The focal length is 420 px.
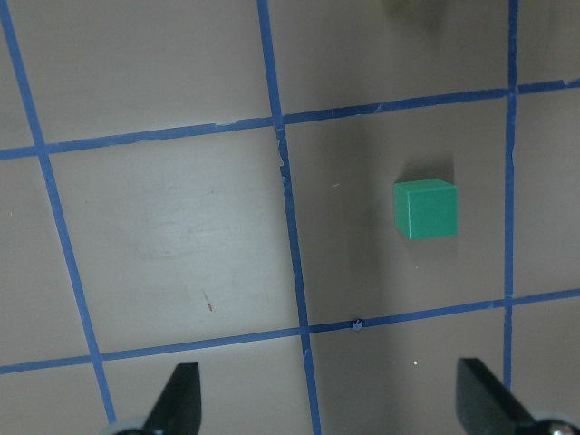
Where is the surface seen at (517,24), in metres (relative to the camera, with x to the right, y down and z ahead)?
(0.222, -0.192, 0.412)

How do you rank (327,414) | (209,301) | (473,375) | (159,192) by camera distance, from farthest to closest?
1. (327,414)
2. (209,301)
3. (159,192)
4. (473,375)

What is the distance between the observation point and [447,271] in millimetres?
474

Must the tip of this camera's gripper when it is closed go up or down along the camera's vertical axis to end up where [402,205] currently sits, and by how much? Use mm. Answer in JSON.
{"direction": "up", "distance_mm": 71}

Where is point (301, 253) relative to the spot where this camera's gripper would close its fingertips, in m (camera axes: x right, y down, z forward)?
(-0.003, -0.020, 0.300)

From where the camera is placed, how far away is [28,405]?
48.9cm

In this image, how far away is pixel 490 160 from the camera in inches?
17.53

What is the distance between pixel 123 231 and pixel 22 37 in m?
0.205

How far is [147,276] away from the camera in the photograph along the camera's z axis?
0.458 m

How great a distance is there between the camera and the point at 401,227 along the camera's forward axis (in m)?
0.432

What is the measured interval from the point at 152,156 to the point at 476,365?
1.214 ft

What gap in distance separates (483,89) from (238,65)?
247 mm

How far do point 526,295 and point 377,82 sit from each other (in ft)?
0.990

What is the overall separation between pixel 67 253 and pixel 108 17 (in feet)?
0.790

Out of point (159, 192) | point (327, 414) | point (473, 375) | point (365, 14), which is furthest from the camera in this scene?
point (327, 414)

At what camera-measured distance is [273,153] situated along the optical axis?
1.416 ft

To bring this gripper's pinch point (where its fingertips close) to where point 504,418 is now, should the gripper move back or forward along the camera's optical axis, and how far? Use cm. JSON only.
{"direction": "back", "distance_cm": 4.9}

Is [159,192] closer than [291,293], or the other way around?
[159,192]

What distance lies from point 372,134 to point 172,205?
0.220m

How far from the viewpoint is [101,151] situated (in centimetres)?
42.2

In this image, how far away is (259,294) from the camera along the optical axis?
47.0 cm

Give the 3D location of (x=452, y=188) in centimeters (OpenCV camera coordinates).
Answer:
(15.2, -3.0, 39.9)

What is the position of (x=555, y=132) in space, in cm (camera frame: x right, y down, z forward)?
(27.7, -9.1, 44.1)

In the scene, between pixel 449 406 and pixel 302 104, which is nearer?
pixel 302 104

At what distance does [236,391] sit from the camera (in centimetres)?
49.9

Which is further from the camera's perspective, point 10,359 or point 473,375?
point 10,359

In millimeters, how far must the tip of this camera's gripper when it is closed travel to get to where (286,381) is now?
366
